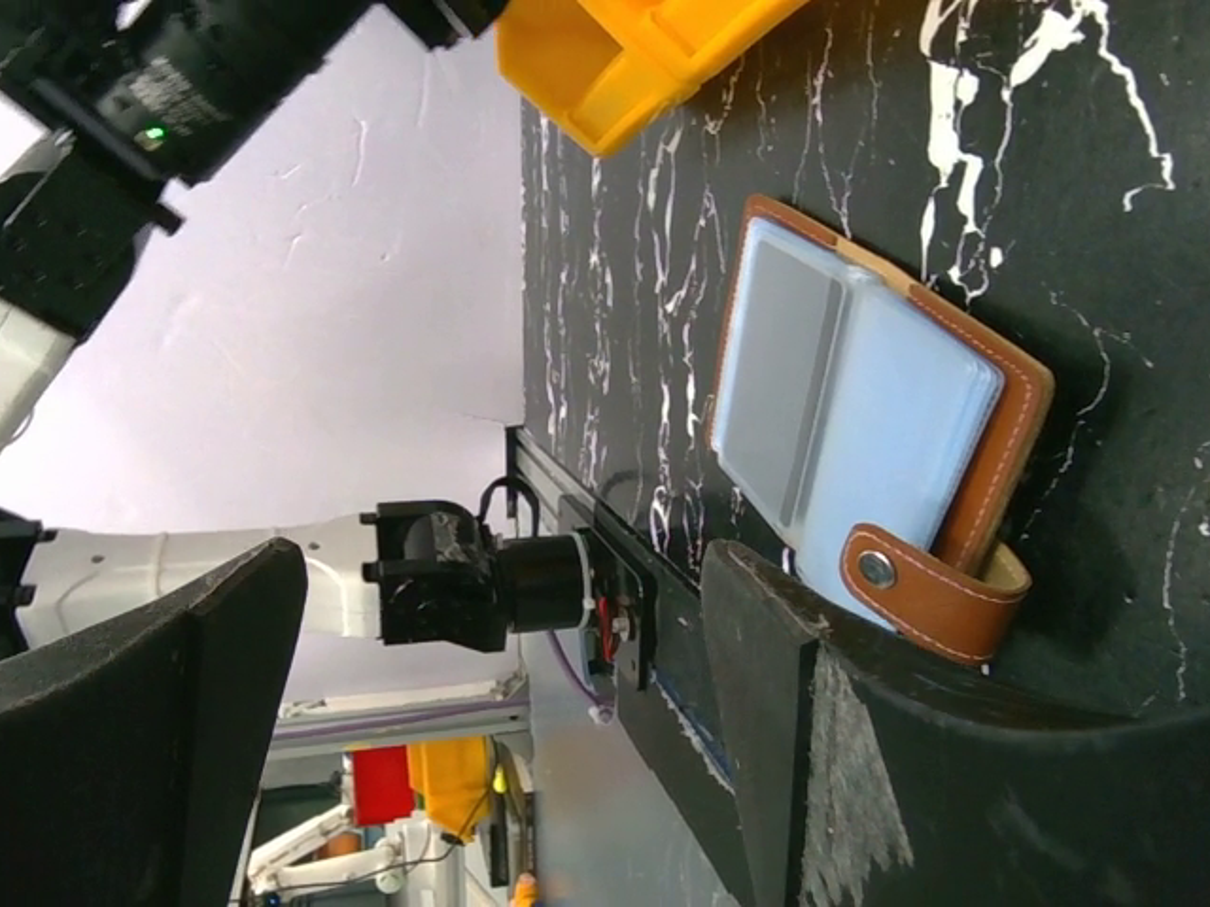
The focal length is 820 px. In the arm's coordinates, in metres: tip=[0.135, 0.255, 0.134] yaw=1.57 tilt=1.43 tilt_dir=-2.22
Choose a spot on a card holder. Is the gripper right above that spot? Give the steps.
Card holder: pixel (948, 590)
Where the gripper would land: (1075, 518)
Error right in the image ≈ -0.005 m
Error up in the image ≈ -0.017 m
Image right, in the arm's axes = (cos(yaw), sin(yaw)) = (cos(1.57), sin(1.57)) = (0.001, 1.000)
Image up, in the arm's axes = (-sin(yaw), cos(yaw)) = (-1.000, 0.001)
Move = error right × image right + error up × image up = -0.005 × (0.001, 1.000) + (-0.017) × (-1.000, 0.001) = (0.017, -0.005) m
Target = tip + move = (0.135, 0.255) + (0.017, -0.005) = (0.152, 0.250) m
Distance to move = √(0.017² + (-0.005)²) = 0.018 m
Lined up (within 0.02 m)? 0.018 < 0.02, so yes
